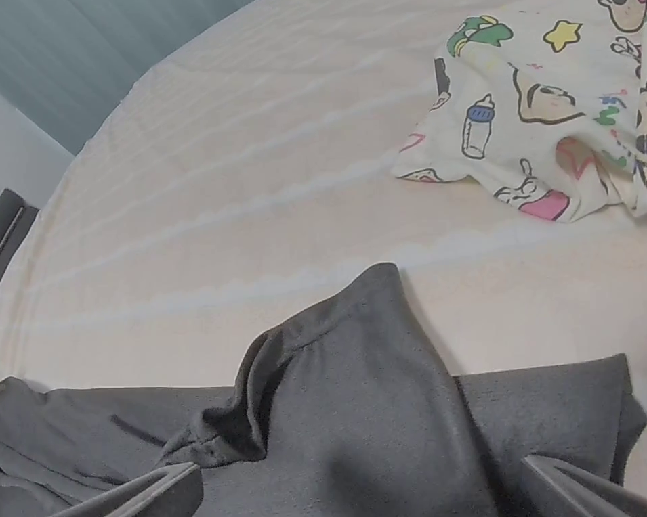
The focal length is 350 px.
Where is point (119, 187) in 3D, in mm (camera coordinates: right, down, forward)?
(-316, -113, 505)

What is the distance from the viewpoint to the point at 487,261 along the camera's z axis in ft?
0.48

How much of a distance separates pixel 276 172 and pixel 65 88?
230.5 cm

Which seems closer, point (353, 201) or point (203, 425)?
point (203, 425)

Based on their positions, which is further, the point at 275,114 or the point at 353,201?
the point at 275,114

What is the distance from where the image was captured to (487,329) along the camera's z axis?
131 mm

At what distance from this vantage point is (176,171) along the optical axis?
0.40 m

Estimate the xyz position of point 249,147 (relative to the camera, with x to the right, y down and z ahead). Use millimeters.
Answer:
(-71, -106, 328)

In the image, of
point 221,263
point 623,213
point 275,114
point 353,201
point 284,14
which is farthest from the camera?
point 284,14

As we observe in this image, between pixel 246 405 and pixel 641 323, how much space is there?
0.551 ft

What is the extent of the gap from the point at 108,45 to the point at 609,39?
2.10 metres

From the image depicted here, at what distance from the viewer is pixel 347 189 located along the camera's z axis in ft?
0.73

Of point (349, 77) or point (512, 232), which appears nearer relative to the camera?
point (512, 232)

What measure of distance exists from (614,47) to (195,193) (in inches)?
13.32

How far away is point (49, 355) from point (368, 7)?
0.59m

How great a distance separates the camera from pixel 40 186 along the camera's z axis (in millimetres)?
1928

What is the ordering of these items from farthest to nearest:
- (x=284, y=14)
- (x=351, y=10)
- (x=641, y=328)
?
(x=284, y=14) > (x=351, y=10) > (x=641, y=328)

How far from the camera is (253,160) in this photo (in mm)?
309

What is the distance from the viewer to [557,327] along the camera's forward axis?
0.12 metres

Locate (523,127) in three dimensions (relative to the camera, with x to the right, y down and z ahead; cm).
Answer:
(8.4, -5.7, 13.2)

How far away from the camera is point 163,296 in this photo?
10.58 inches

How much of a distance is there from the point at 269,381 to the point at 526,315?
11.7cm

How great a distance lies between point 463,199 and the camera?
17.1 cm
